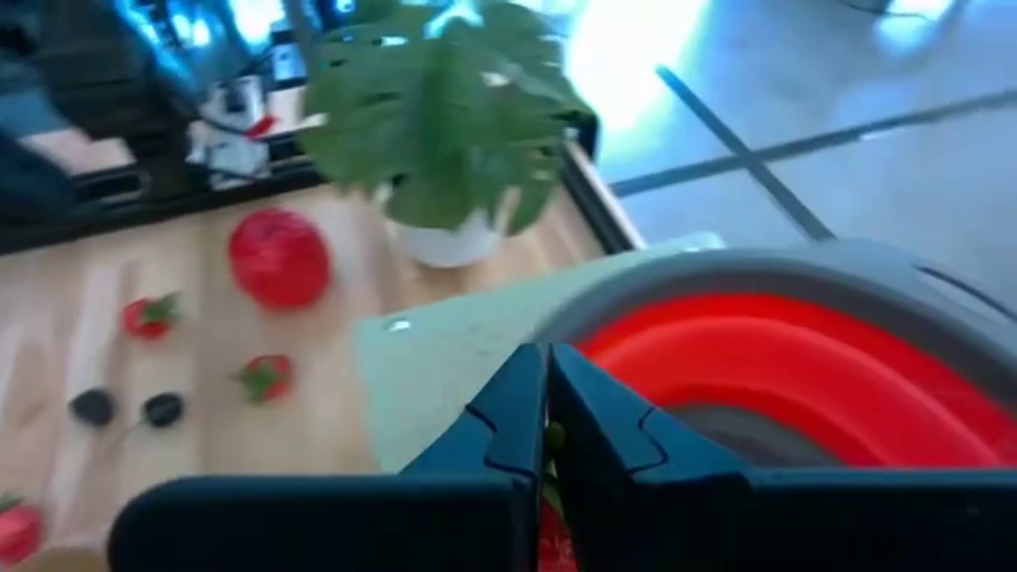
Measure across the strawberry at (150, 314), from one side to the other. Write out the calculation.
Real size ≈ 3.2 cm
Edges: (148, 299), (153, 338)
Apparent size = √((153 - 148)² + (338 - 299)²) = 39 px
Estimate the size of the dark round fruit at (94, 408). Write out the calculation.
Real size ≈ 2.7 cm
Edges: (84, 393), (105, 425)
Apparent size = √((105 - 84)² + (425 - 393)²) = 38 px
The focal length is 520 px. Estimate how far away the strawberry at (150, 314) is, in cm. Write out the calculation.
Distance from the camera = focal length · real size / apparent size = 520 · 3.2 / 39 = 42.7 cm
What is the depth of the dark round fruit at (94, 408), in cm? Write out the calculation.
Distance from the camera = focal length · real size / apparent size = 520 · 2.7 / 38 = 36.9 cm
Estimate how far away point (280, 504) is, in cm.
3.4
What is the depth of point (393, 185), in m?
0.30
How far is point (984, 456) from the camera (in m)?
0.17
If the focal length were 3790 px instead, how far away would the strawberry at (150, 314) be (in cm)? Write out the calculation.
Distance from the camera = focal length · real size / apparent size = 3790 · 3.2 / 39 = 311.0 cm
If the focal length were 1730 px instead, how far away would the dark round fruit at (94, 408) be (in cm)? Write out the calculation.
Distance from the camera = focal length · real size / apparent size = 1730 · 2.7 / 38 = 122.9 cm
